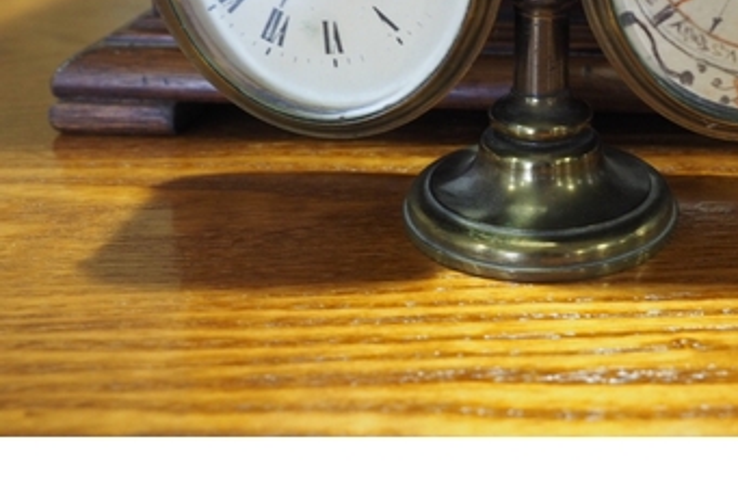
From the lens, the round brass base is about 456 mm away.
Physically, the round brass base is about 69 mm in length.
